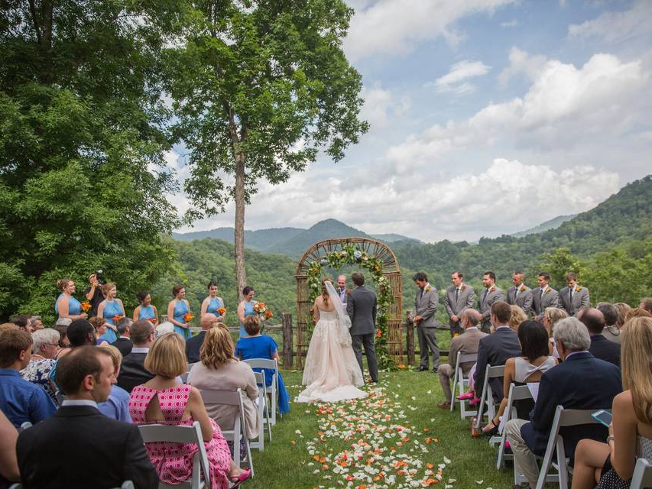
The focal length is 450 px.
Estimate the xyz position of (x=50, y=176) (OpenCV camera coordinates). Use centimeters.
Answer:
(-590, -147, 977)

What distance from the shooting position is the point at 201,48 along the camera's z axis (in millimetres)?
13701

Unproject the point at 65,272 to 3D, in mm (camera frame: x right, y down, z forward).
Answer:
(-5789, 622, 10119)

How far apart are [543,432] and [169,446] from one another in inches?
103

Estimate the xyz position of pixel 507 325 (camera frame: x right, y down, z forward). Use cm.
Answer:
(205, 92, 498)

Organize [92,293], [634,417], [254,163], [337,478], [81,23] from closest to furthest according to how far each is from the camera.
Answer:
[634,417]
[337,478]
[92,293]
[81,23]
[254,163]

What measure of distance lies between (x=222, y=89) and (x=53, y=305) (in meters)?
7.85

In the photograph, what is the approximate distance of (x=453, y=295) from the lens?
963 cm

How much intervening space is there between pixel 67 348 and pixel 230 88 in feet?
36.1

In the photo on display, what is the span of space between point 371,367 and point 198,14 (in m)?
11.1

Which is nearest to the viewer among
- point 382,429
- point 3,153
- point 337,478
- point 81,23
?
point 337,478

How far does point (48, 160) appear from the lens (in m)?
10.4

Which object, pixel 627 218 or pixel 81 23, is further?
pixel 627 218

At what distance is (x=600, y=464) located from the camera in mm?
2548

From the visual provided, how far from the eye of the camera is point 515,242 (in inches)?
1448

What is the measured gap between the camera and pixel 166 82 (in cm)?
1381

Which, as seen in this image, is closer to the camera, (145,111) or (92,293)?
(92,293)

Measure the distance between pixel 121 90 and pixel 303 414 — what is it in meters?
10.7

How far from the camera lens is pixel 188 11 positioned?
13042 mm

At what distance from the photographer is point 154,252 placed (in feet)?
39.4

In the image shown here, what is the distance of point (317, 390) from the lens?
25.5 feet

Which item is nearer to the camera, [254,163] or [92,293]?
[92,293]

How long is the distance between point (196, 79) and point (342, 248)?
7.29m
